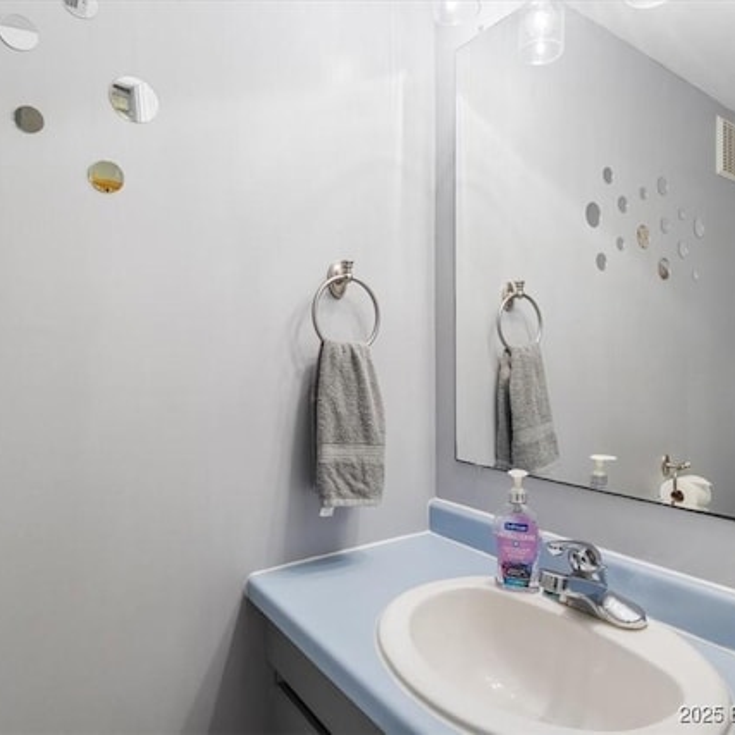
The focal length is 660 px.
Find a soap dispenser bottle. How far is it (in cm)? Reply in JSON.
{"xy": [517, 541], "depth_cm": 105.5}
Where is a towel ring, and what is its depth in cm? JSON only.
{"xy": [339, 290], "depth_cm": 126.5}
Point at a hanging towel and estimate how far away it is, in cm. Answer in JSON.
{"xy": [348, 427], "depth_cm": 119.8}
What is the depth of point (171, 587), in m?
1.103
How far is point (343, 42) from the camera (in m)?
1.280
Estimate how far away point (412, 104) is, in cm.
138.9
